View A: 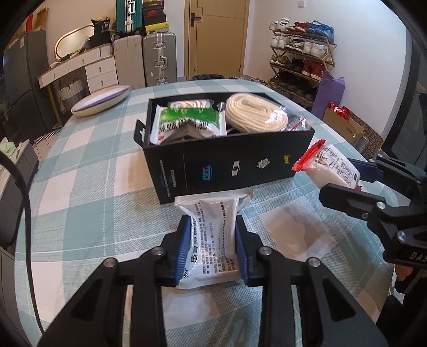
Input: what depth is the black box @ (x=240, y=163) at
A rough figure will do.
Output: around 16cm
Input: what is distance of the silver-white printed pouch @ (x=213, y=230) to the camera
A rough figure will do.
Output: around 11cm
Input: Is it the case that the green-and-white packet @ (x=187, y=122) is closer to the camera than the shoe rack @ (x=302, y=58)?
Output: yes
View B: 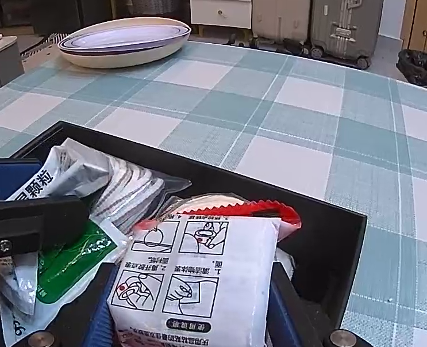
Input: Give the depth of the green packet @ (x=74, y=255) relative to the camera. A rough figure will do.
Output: around 13cm
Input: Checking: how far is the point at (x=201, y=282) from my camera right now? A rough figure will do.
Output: around 10cm
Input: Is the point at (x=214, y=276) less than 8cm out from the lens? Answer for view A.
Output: no
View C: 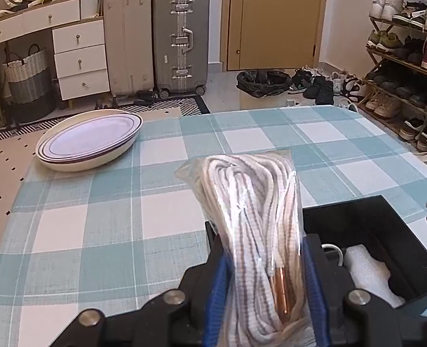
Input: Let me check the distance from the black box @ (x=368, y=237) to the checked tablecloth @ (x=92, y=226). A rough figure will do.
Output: around 32cm
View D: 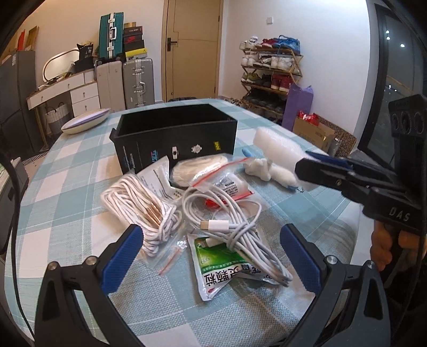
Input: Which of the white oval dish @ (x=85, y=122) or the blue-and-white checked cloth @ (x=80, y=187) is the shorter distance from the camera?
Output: the blue-and-white checked cloth
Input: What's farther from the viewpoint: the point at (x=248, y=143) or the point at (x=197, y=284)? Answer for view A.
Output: the point at (x=248, y=143)
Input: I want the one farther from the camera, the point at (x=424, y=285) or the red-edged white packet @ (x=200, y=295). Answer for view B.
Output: the point at (x=424, y=285)
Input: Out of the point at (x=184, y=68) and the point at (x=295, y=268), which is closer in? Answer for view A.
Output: the point at (x=295, y=268)
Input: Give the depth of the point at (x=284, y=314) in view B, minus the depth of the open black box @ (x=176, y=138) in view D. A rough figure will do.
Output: -12cm
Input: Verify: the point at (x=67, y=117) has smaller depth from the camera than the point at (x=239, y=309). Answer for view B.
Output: no
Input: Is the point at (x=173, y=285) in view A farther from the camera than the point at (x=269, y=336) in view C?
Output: no
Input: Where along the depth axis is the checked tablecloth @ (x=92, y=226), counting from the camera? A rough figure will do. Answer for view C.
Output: around 33cm
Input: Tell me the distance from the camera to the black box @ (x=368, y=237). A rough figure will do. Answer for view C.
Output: around 26cm
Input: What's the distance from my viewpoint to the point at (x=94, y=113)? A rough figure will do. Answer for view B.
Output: around 35cm
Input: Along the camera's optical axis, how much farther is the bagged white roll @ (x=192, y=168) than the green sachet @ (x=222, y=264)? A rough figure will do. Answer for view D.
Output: around 6cm
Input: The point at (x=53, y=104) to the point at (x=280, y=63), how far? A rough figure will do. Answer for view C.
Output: around 190cm
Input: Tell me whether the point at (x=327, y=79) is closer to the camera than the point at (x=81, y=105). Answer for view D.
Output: yes
